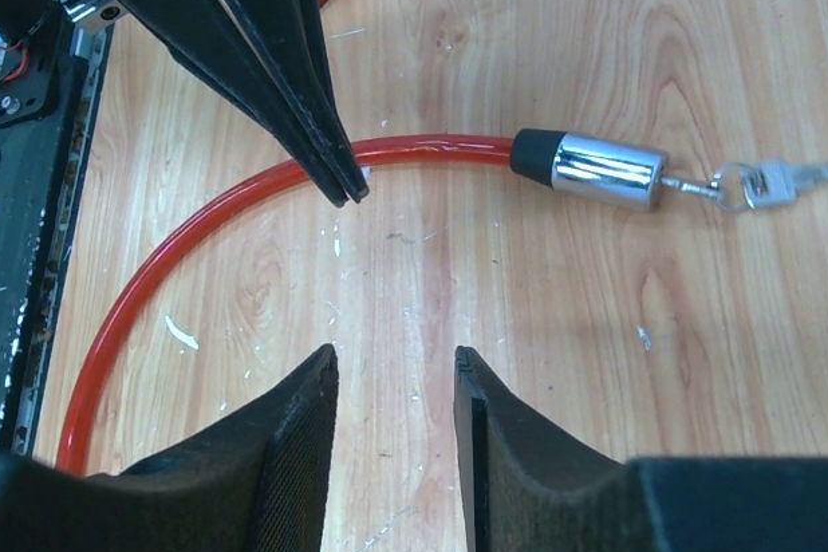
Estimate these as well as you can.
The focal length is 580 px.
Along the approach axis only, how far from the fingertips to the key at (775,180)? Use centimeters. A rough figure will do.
9 cm
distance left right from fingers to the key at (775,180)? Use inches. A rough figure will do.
5 in right
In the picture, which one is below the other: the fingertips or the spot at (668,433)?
the spot at (668,433)
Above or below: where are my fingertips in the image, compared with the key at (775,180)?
below
